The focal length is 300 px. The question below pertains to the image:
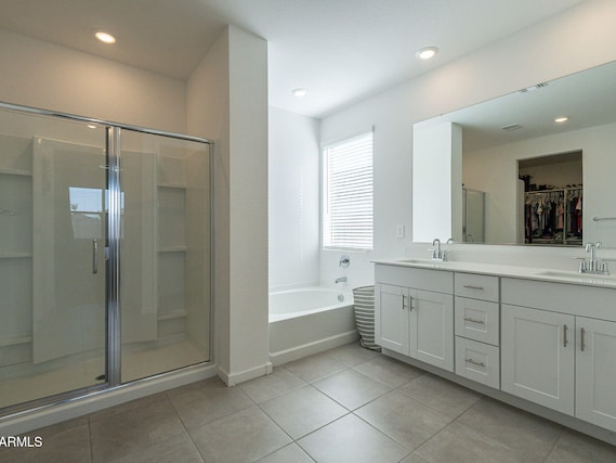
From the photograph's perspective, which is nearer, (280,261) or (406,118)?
(406,118)

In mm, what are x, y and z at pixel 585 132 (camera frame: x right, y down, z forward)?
(1863, -663, 1980)

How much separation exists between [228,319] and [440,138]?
94.2 inches

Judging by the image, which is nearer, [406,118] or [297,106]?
[406,118]

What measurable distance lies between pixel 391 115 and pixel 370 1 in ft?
4.20

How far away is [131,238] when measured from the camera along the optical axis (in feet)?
7.78

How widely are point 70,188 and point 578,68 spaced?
11.8 feet

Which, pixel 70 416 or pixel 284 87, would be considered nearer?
pixel 70 416

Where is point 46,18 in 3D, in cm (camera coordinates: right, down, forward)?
(-184, -149, 210)

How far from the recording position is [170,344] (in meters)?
2.61

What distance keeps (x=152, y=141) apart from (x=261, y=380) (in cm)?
206

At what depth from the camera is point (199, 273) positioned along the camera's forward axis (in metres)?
2.57

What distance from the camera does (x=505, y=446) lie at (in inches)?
60.4

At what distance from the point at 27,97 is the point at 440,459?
368 cm

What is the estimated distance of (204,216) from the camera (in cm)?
253

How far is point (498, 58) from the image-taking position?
2279 mm

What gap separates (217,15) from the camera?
2062 millimetres

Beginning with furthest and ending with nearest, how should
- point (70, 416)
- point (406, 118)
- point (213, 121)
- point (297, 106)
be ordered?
point (297, 106) → point (406, 118) → point (213, 121) → point (70, 416)

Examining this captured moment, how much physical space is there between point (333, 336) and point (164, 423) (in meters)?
1.57

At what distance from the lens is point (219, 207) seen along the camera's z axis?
2389 millimetres

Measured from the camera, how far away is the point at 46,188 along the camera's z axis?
2.15 metres

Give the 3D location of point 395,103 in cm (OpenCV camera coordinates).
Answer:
(89, -130, 302)

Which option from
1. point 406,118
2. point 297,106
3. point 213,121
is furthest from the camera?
point 297,106
